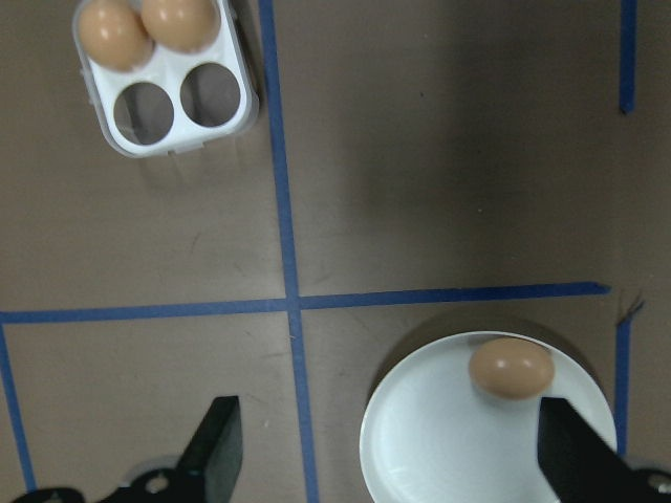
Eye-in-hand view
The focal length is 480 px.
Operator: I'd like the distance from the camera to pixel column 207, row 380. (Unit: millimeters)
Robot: ~382 millimeters
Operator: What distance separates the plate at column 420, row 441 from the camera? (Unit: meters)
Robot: ~0.373 meters
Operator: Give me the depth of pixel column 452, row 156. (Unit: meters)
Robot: ~0.340 meters
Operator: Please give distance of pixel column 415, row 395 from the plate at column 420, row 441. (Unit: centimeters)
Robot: ~3.8 centimeters
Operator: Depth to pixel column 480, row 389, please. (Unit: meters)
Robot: ~0.362 meters
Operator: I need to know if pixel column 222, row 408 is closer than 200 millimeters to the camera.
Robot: yes
